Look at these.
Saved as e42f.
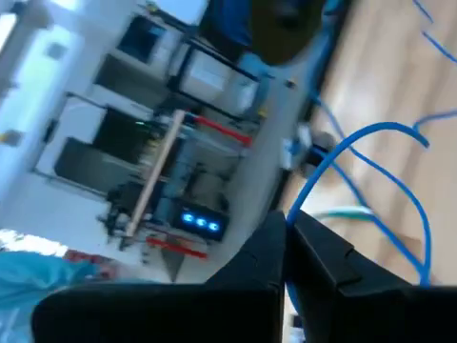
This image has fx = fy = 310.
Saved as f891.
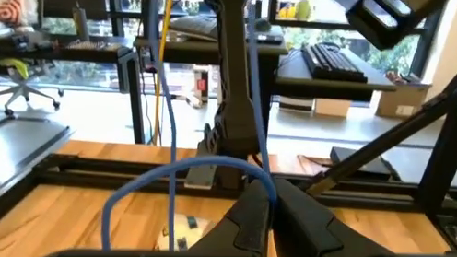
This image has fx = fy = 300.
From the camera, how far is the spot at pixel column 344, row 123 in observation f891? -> 2.88 m.
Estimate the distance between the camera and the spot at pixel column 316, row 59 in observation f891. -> 0.97 m.
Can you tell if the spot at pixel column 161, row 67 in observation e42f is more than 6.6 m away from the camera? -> No.
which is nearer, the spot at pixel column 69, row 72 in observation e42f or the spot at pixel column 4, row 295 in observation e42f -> The spot at pixel column 4, row 295 in observation e42f.
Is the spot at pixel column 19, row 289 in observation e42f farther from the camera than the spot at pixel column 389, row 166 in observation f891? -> Yes.
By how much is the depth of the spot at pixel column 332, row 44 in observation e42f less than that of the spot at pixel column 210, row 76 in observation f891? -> 2.75 m.
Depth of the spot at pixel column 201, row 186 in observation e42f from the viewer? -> 3.56 m.
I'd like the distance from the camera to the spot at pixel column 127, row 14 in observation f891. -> 2.95 m.
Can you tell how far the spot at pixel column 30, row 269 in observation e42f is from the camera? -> 1.53 m.
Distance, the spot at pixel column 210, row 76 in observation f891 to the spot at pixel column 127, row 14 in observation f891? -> 1.00 m.
